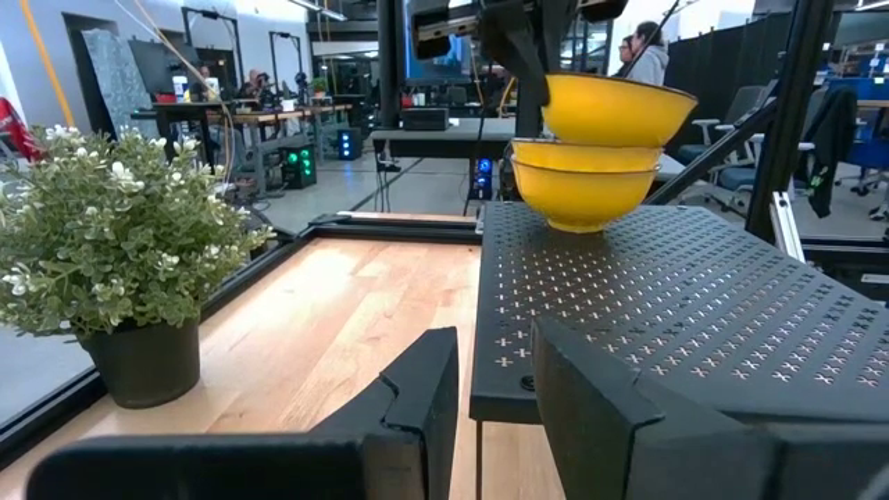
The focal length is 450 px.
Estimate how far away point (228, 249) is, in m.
0.34
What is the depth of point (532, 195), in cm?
37.7
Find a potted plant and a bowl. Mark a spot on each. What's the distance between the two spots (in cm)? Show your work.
Potted plant: at (125, 242), depth: about 28.9 cm
Bowl: at (603, 111), depth: about 32.3 cm
Difference across the image: about 33.5 cm
Depth difference = 32.3 - 28.9 = 3.4 cm
Distance = sqrt(difference across the image^2 + depth difference^2) = sqrt(33.5^2 + 3.4^2) = 33.7 cm
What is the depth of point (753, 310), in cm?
24.7
